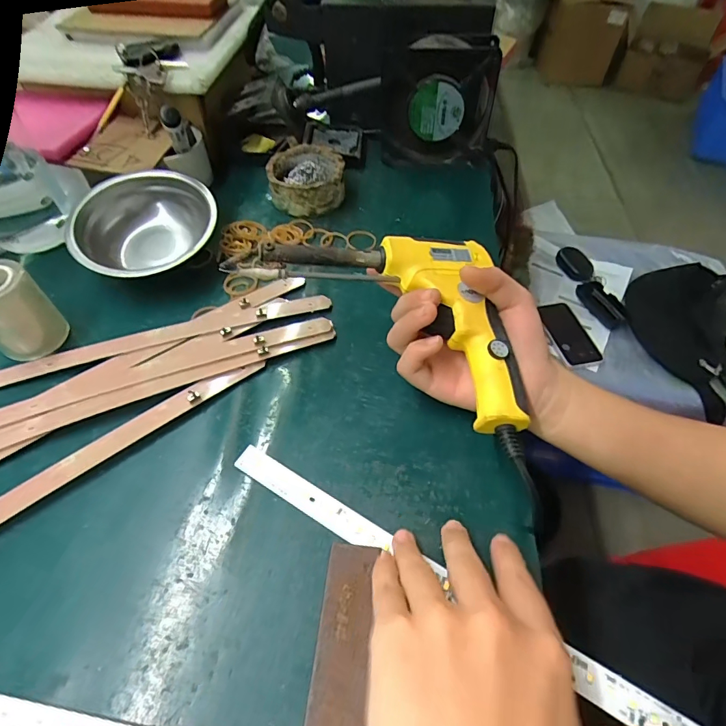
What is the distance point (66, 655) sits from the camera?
23.1 cm

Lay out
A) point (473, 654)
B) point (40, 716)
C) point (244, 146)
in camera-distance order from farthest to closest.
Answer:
point (244, 146), point (40, 716), point (473, 654)

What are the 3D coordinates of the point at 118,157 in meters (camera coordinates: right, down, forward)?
(-0.254, -0.214, 0.447)

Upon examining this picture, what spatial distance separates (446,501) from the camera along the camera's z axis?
278mm

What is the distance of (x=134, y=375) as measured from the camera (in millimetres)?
330

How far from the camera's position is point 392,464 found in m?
0.297

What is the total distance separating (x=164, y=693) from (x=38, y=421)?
8.00 inches

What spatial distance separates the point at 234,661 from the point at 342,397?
0.572ft

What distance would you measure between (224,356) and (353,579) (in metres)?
0.192

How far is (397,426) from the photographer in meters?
0.314

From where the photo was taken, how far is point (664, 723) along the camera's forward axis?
0.682ft

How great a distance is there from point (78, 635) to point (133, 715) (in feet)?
0.178

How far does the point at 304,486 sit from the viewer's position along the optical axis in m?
0.283

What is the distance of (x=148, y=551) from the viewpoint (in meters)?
0.263

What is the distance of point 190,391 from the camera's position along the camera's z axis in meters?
0.320

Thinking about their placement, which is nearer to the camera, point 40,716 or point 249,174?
point 40,716

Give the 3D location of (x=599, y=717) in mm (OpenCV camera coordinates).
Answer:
(116, 173, 211)

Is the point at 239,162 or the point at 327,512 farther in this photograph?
the point at 239,162

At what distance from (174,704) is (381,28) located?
601 mm

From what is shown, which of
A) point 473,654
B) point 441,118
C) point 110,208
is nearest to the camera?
point 473,654

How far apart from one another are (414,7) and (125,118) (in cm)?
35.8

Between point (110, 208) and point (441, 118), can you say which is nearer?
point (110, 208)

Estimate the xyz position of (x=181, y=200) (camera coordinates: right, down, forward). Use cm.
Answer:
(-18.0, -16.1, 42.6)
